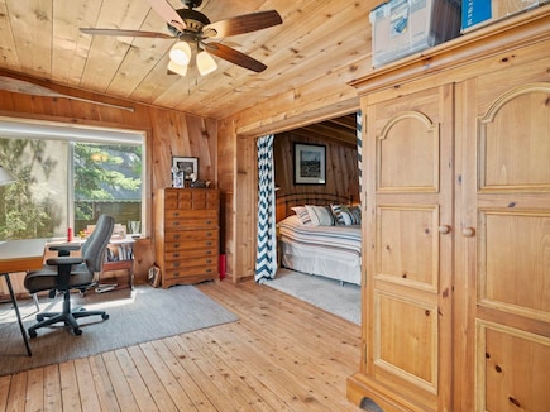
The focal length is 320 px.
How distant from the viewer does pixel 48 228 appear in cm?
398

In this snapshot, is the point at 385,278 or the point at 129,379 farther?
the point at 129,379

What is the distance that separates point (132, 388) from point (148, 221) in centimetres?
273

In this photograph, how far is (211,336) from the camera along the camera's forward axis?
2783 millimetres

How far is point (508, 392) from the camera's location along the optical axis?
4.27 feet

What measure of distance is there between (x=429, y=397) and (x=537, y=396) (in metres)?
0.46

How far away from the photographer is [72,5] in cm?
213

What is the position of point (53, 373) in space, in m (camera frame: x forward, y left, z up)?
(2.20, 1.51, -1.14)

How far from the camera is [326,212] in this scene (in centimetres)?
517

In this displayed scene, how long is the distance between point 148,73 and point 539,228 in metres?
3.44

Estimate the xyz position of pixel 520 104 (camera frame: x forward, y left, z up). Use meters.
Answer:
(1.24, -0.95, 0.40)

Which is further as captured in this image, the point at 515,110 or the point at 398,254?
the point at 398,254

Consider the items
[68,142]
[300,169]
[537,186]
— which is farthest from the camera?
[300,169]

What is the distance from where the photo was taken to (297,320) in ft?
10.4

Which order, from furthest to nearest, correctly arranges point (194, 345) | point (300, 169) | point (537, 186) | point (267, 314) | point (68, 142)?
point (300, 169)
point (68, 142)
point (267, 314)
point (194, 345)
point (537, 186)

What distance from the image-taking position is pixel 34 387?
2044 millimetres

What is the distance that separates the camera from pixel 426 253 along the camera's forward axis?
1557 mm

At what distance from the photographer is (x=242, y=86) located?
11.3 ft

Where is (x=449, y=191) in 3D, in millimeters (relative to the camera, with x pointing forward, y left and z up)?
(1458, -794, 69)

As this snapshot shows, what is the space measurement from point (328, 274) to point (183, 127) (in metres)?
2.97

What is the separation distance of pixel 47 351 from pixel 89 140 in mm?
2668

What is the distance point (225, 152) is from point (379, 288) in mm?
3435

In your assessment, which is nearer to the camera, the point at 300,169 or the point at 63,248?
the point at 63,248
